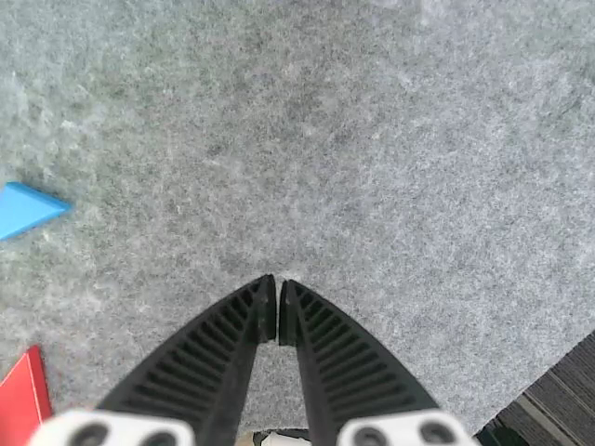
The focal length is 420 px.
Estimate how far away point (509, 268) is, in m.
0.222
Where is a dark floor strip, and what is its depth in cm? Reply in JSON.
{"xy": [558, 400], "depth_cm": 96.3}
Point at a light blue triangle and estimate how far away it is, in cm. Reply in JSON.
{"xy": [23, 209], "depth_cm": 21.1}
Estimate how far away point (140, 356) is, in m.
0.230
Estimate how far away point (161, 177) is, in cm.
21.7
